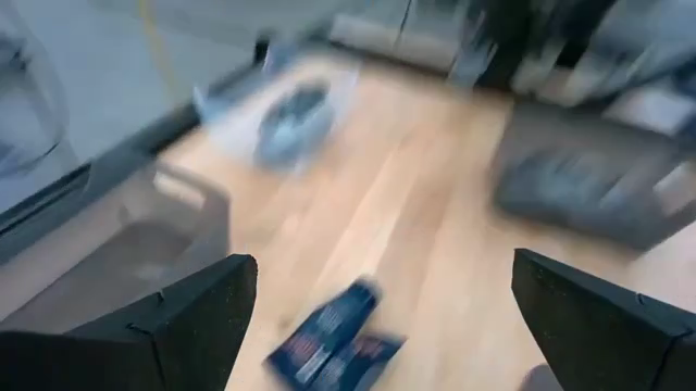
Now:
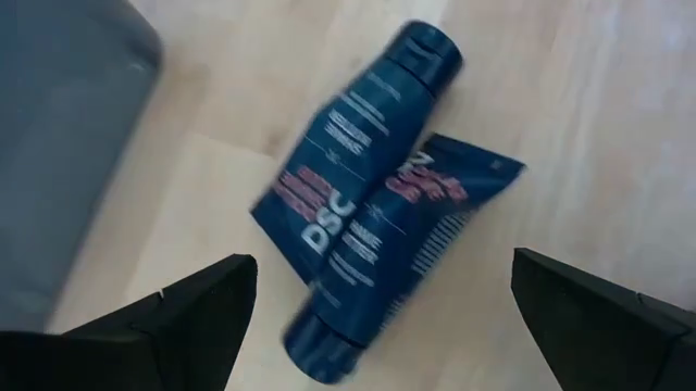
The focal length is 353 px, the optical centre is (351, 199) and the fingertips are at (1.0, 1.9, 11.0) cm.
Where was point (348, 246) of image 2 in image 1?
[323, 376]
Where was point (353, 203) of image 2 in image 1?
[330, 352]
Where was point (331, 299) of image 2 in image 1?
out of view
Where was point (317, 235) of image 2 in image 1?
[306, 372]
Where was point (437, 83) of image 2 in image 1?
[372, 301]
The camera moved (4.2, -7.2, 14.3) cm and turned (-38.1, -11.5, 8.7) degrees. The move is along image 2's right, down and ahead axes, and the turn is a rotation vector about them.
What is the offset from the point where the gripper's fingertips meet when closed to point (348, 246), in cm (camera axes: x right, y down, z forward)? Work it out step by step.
In image 1: (323, 376)
Lens distortion: small
With the camera's turn undone = (323, 376) rotated by (38.1, 11.5, -8.7) degrees = (403, 124)
Parallax in y = 124 - 246 = -122 px
Pixels from centre = 124 - 199 = -75 px
Depth = (focal length · move down - pixels from centre · move ahead) / parallax = (353 · (-7.2) - (-75) · 14.3) / (-122) = (-2541.6 - (-1072.5)) / (-122) = -1469.1 / (-122) = 12.0 cm
Right of the camera = (x - centre x) · depth / focal length = (348 - 351) · 12.0 / 353 = -0.1 cm
Down from the camera = (y - centre y) · depth / focal length = (246 - 199) · 12.0 / 353 = 1.6 cm
Offset = (right, down, depth) - fingertips = (-0.1, 1.6, 12.0) - (1.0, 1.9, 11.0) = (-1.1, -0.3, 1.0) cm
Would the fingertips close on that exact spot? maybe
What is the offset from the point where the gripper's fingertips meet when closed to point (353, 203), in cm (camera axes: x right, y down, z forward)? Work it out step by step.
In image 1: (330, 352)
Lens distortion: small
With the camera's turn undone = (330, 352) rotated by (38.1, 11.5, -8.7) degrees = (407, 103)
Parallax in y = 103 - 203 = -100 px
Pixels from centre = 103 - 199 = -96 px
Depth = (focal length · move down - pixels from centre · move ahead) / parallax = (353 · (-7.2) - (-96) · 14.3) / (-100) = (-2541.6 - (-1372.8)) / (-100) = -1168.8 / (-100) = 11.7 cm
Right of the camera = (x - centre x) · depth / focal length = (353 - 351) · 11.7 / 353 = 0.1 cm
Down from the camera = (y - centre y) · depth / focal length = (203 - 199) · 11.7 / 353 = 0.1 cm
Offset = (right, down, depth) - fingertips = (0.1, 0.1, 11.7) - (1.0, 1.9, 11.0) = (-0.9, -1.8, 0.7) cm
Would the fingertips close on that exact spot? maybe
